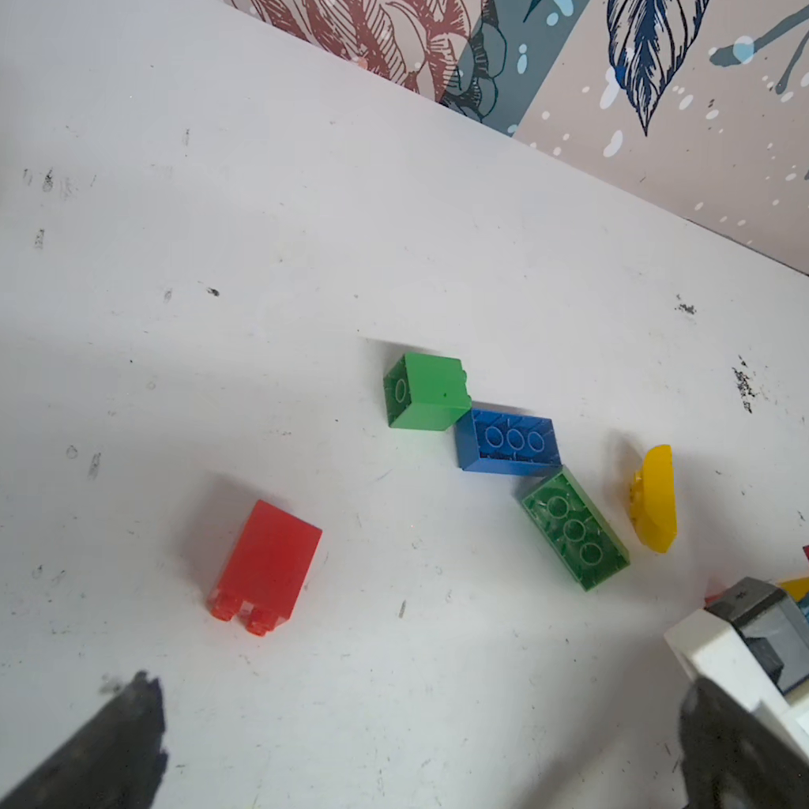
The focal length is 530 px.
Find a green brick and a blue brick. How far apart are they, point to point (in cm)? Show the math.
Green brick: at (566, 516), depth ≈ 32.5 cm
Blue brick: at (508, 443), depth ≈ 32.6 cm
Difference in the image plane ≈ 5.4 cm
Depth difference = 32.6 − 32.5 = 0.1 cm
Distance = √(difference in the image plane² + depth difference²) = √(5.4² + 0.1²) = 5.4 cm
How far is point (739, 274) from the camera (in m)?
0.639
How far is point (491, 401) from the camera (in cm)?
36.4
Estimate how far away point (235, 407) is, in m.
0.277
